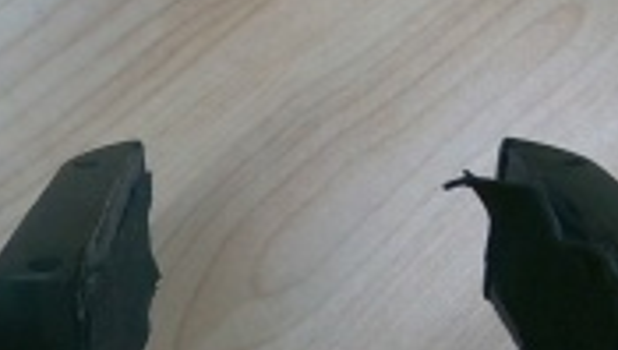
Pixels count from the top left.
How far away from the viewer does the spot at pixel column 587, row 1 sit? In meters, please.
Somewhere near 0.191 meters.
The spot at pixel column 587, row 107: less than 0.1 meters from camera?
No.
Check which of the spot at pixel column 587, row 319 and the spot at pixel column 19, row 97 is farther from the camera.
The spot at pixel column 19, row 97, it's more distant.
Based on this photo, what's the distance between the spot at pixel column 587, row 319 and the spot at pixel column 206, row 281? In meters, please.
Looks like 0.096 meters.
